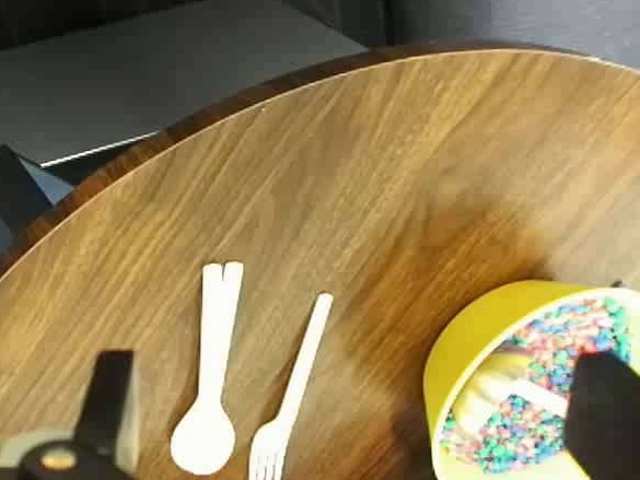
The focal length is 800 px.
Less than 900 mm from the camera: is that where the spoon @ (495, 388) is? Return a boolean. true
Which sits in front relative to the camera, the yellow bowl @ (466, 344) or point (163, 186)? point (163, 186)
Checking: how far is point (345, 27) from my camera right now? 1518 mm
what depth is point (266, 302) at 482 mm
